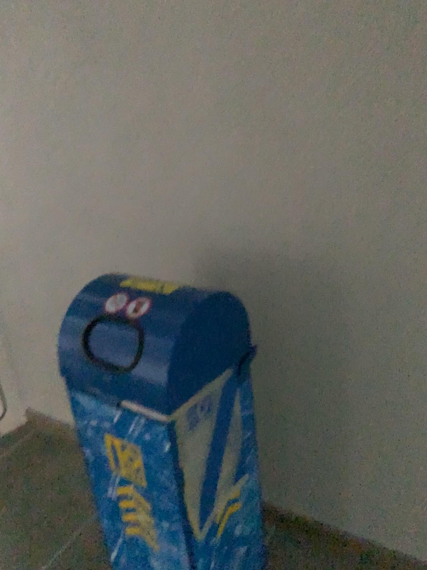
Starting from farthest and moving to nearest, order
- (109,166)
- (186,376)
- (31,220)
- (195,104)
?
(31,220), (109,166), (195,104), (186,376)

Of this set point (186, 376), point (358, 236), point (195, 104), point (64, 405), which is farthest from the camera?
point (64, 405)

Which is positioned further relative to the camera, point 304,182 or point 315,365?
point 315,365

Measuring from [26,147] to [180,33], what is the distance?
0.83 metres

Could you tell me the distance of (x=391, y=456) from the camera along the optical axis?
149cm

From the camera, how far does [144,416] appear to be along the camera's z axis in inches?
44.8

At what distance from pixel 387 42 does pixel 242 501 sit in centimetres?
131

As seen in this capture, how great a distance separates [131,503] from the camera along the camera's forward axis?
136cm

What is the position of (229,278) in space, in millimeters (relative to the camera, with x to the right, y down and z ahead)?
(54, -1, 1566)

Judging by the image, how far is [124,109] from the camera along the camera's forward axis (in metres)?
1.53

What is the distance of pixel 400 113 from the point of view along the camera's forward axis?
3.67ft

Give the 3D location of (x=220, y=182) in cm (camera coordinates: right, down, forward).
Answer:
(2, -29, 145)

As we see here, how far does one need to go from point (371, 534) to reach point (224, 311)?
1.03m

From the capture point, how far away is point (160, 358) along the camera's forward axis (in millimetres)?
1074

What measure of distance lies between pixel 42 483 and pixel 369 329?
63.4 inches

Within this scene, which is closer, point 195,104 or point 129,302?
point 129,302

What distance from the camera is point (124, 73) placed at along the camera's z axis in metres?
1.48

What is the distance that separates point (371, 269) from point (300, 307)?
26cm

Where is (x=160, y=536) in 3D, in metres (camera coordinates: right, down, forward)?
(-0.14, 0.69, 1.29)

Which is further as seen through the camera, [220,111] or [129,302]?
[220,111]

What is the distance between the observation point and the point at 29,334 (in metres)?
2.34

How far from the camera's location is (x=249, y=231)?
1462 mm

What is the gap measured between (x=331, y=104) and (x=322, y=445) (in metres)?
1.08
